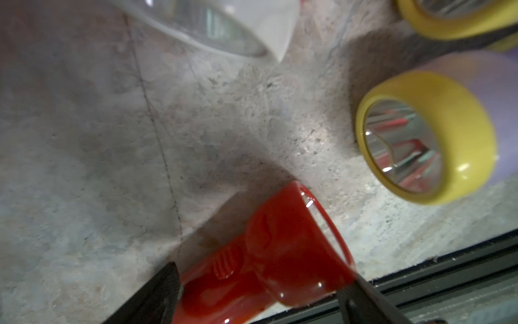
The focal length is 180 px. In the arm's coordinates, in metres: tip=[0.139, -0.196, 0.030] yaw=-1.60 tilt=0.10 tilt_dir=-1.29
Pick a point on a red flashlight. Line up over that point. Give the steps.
Red flashlight: at (280, 252)
Spot straight below the gripper: (255, 268)
Offset right in the picture ≈ 0.009 m
Offset up in the picture ≈ 0.021 m
Picture right, in the arm's axes = (cos(yaw), sin(yaw)) = (cos(-1.60), sin(-1.60)) = (-0.029, -1.000)
Picture up, in the arm's axes = (-sin(yaw), cos(yaw)) = (1.000, -0.029)
Move = offset right × picture right + offset up × picture up = 0.009 × (-0.029, -1.000) + 0.021 × (1.000, -0.029) = (0.021, -0.010) m
Goal = tip + move = (0.139, -0.196) + (0.021, -0.010) = (0.160, -0.206) m
Length of the move = √(0.021² + (-0.010)²) = 0.023 m
Lined up already (within 0.02 m)? 0.023 ≥ 0.02, so no
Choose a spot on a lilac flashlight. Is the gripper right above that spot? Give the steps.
Lilac flashlight: at (448, 140)
Spot straight below the gripper: (255, 268)
Offset right in the picture ≈ 0.063 m
Offset up in the picture ≈ 0.068 m
Picture right, in the arm's axes = (cos(yaw), sin(yaw)) = (cos(-1.60), sin(-1.60)) = (-0.029, -1.000)
Picture up, in the arm's axes = (-sin(yaw), cos(yaw)) = (1.000, -0.029)
Move = offset right × picture right + offset up × picture up = 0.063 × (-0.029, -1.000) + 0.068 × (1.000, -0.029) = (0.066, -0.065) m
Goal = tip + move = (0.139, -0.196) + (0.066, -0.065) = (0.205, -0.261) m
Length of the move = √(0.066² + (-0.065)²) = 0.093 m
Lined up (within 0.02 m)? 0.093 ≥ 0.02, so no
